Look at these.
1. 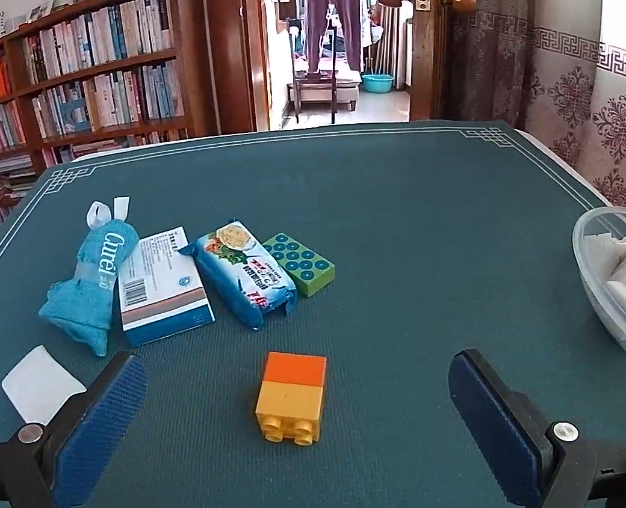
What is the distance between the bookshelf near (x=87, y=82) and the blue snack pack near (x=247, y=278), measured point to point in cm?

130.6

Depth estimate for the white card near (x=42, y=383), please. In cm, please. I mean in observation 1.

17.4

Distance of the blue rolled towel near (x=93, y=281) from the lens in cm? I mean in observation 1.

22.7

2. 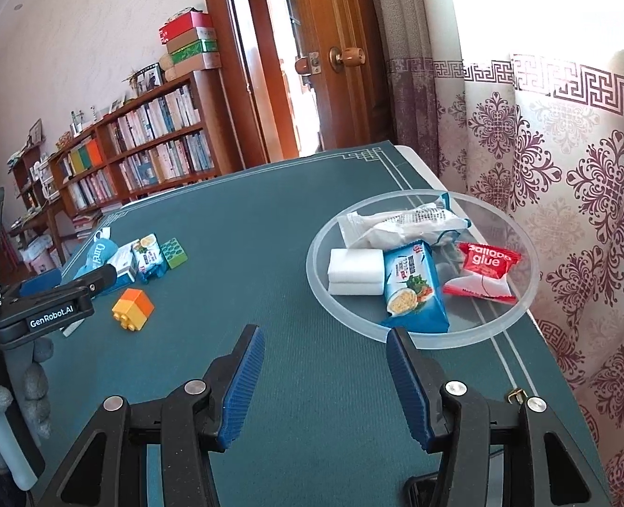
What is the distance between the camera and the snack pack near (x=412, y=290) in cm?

22.4

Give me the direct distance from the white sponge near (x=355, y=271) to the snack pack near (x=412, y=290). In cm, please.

5.4

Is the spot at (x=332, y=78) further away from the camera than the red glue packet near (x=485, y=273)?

yes

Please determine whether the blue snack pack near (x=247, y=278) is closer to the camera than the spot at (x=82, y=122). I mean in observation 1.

yes

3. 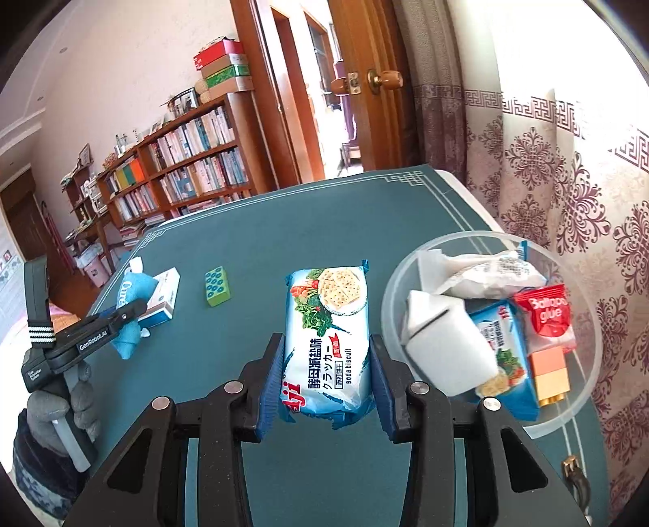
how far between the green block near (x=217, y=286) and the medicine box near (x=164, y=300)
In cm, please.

8.8

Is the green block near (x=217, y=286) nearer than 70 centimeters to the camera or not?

yes

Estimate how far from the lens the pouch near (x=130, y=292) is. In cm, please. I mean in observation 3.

22.0

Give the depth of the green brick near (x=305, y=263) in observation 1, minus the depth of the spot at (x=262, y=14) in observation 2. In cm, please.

-152.7

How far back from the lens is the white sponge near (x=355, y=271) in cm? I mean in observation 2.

25.1

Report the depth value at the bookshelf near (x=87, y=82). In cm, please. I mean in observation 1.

107.6

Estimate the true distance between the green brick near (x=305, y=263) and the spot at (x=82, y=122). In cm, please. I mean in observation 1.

139.2

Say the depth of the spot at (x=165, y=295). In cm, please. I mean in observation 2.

33.6

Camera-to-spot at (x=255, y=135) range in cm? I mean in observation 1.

51.6

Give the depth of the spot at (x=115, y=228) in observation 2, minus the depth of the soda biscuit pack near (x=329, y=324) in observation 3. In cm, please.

46.0

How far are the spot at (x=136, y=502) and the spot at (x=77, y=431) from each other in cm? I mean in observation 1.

13.4

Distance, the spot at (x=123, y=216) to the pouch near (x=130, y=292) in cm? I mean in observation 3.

218.8

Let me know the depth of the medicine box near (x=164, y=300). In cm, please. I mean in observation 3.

29.9

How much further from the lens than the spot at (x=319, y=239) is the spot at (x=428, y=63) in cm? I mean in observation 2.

37.5

